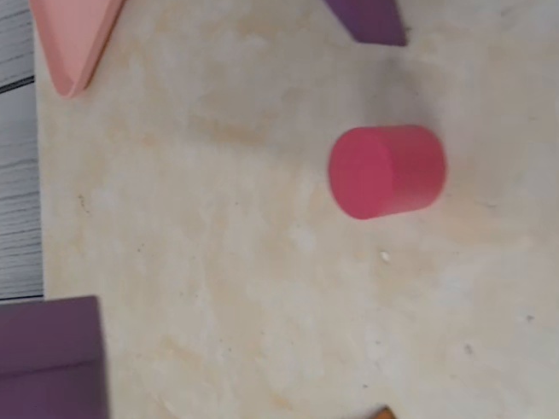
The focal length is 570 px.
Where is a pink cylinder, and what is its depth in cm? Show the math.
Position in the image: (388, 168)
Endpoints: (328, 175), (445, 168)
Span in pixels = √((445 - 328)² + (175 - 168)²) = 117 px
Actual span ≈ 4.1 cm
Distance from the camera = focal length × actual span / span in pixels = 570 × 4.1 / 117 = 20.0 cm
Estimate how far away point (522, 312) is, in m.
0.187
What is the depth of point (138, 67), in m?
0.391
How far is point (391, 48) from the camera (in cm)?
22.0
